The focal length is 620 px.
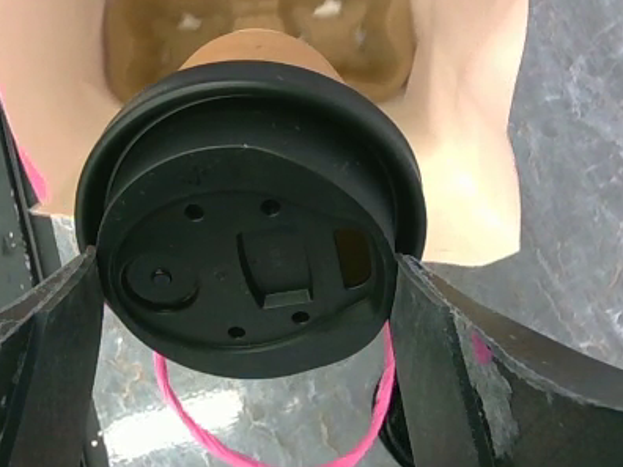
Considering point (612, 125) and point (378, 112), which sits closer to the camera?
point (378, 112)

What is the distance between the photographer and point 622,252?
1.620 feet

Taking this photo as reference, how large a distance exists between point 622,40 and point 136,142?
48.6 cm

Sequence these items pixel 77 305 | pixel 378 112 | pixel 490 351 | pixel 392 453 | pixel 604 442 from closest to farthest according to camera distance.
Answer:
pixel 604 442
pixel 490 351
pixel 77 305
pixel 378 112
pixel 392 453

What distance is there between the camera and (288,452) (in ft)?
1.567

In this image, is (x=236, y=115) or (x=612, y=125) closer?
(x=236, y=115)

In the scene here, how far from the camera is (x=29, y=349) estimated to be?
0.093 meters

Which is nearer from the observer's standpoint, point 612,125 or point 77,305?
point 77,305

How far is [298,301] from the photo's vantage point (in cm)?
14.9

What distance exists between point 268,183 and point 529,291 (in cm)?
40.4

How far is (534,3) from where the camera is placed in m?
0.502

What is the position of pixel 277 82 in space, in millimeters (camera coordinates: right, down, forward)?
(-7, -32, 129)

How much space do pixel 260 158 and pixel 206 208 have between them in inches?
0.71

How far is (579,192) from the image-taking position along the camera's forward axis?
495 millimetres

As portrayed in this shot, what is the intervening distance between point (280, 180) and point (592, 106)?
444mm

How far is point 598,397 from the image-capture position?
0.071 m

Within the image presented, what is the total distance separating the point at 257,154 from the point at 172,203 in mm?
23

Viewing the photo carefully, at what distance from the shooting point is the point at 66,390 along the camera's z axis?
0.354ft

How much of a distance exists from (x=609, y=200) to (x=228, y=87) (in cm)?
44.2

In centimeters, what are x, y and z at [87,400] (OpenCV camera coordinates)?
(-4.5, 3.4, 12.3)

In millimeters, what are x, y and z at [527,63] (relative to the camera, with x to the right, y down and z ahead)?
(173, -137, 499)

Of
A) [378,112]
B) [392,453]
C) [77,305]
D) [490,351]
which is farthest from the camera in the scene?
[392,453]

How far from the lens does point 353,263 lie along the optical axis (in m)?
0.146
